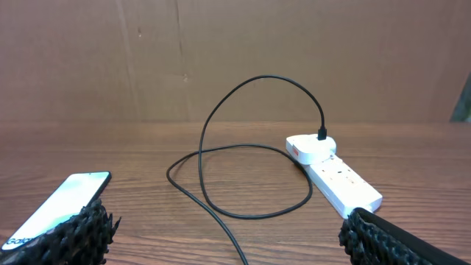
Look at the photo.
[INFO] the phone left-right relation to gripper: Left.
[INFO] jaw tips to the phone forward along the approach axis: 24.3 cm.
